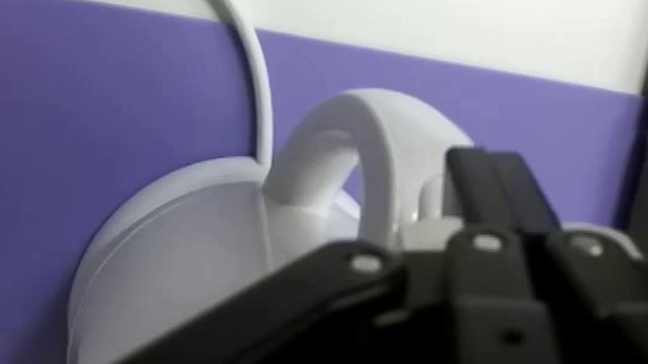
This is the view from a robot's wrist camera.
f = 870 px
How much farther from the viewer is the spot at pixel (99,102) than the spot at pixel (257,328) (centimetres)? 23.0 cm
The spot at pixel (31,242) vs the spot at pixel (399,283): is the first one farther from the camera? yes
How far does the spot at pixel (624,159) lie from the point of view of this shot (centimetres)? 39.8 cm
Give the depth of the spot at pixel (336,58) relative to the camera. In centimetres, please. 35.3 cm
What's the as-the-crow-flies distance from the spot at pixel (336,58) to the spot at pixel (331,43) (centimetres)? 0.7 cm
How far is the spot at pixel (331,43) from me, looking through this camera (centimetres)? 35.0 cm
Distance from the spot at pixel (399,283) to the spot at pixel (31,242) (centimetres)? 25.7 cm
